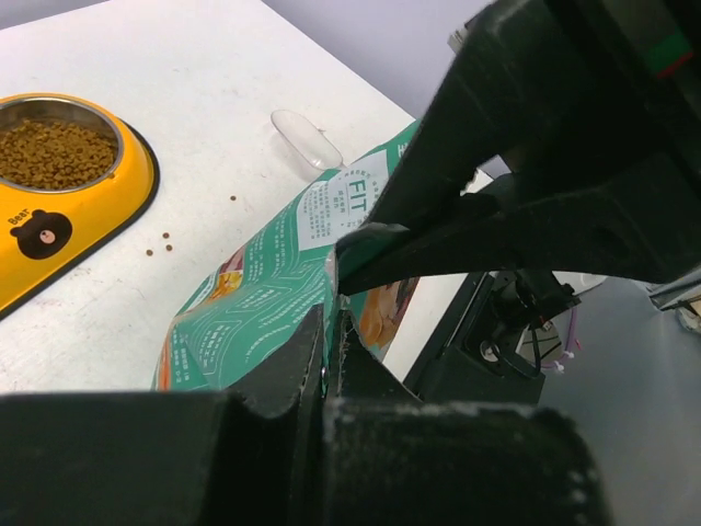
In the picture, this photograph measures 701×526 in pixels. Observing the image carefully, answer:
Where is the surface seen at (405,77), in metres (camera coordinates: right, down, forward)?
(0.107, -0.354, 0.797)

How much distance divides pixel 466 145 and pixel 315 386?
63mm

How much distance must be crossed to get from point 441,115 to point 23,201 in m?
0.470

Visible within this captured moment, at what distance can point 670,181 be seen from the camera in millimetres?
75

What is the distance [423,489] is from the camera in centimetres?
2.9

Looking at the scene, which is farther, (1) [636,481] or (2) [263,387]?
(1) [636,481]

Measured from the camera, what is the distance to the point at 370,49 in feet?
2.624

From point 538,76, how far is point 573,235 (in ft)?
0.113

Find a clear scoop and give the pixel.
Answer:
[307,138]

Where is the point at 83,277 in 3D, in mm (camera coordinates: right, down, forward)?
(-277, 10, 447)

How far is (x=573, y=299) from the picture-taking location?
50.8 centimetres

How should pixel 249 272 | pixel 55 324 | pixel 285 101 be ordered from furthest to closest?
pixel 285 101 → pixel 55 324 → pixel 249 272

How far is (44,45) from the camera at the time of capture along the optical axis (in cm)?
57.8

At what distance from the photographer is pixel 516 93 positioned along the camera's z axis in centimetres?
8.1

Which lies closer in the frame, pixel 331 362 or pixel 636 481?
pixel 331 362

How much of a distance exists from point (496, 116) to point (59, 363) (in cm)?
45.2

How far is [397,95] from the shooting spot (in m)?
0.829

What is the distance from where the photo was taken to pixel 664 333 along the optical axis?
0.734 meters
